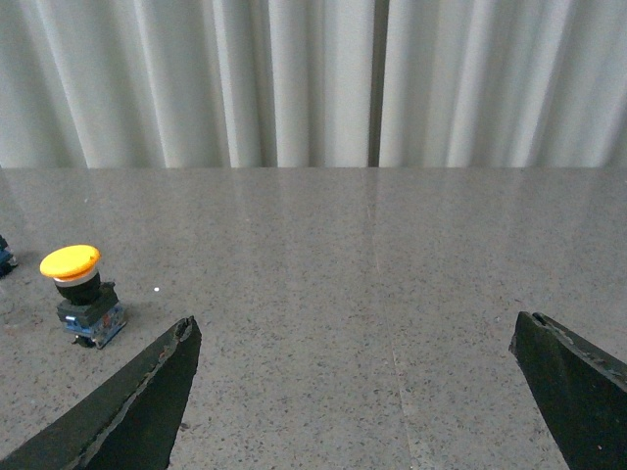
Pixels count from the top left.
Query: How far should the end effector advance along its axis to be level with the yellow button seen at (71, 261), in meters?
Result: 0.166 meters
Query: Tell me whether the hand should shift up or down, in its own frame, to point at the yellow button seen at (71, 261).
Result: down
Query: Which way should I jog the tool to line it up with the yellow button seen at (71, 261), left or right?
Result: left
